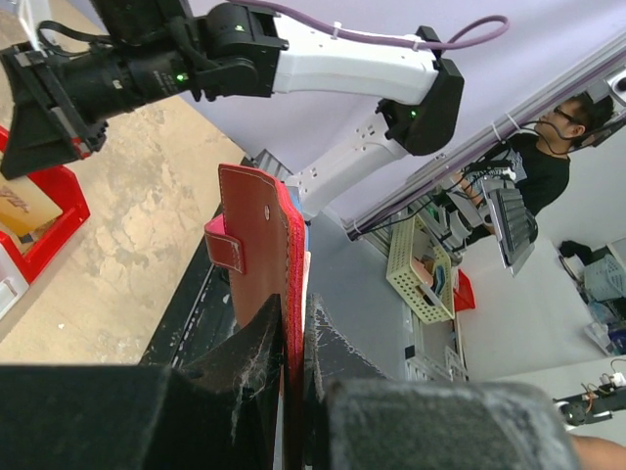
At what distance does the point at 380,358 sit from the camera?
2.723 feet

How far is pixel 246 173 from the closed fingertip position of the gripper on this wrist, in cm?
5.8

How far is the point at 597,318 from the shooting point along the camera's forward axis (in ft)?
8.60

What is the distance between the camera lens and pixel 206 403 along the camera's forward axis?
42 millimetres

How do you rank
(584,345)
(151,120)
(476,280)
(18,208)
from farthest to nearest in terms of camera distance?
1. (476,280)
2. (584,345)
3. (151,120)
4. (18,208)

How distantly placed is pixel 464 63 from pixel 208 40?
56.0 cm

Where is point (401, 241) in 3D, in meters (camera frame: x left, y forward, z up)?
(-0.241, 1.100, -0.008)

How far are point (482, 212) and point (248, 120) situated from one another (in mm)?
597

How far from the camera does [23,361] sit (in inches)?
15.17

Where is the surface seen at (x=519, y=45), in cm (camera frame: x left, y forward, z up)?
(-37.3, 69.5, 35.6)

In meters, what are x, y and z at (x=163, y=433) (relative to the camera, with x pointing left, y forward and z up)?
(0.013, 0.031, -0.016)

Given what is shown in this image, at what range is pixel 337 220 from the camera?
990 mm

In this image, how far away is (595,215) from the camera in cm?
278.8

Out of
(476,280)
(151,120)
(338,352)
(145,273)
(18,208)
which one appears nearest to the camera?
(338,352)

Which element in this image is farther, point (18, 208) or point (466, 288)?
point (466, 288)

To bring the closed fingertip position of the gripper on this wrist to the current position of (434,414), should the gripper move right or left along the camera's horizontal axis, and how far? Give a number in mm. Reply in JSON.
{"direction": "right", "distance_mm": 18}

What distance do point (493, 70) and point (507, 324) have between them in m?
2.76

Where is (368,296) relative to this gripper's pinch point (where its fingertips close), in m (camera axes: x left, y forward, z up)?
(-0.129, 0.769, -0.114)

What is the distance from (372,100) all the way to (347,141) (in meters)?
0.31

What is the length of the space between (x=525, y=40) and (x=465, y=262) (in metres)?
3.31

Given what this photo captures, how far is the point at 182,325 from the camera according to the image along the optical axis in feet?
1.76

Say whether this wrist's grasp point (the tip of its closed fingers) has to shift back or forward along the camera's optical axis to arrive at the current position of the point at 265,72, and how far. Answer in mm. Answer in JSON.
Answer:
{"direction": "forward", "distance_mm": 215}

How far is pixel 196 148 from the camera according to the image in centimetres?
74.3

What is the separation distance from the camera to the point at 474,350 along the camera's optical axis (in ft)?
10.22

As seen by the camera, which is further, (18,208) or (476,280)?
(476,280)

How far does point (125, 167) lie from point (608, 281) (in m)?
3.24

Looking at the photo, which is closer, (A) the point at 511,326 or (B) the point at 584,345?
(B) the point at 584,345
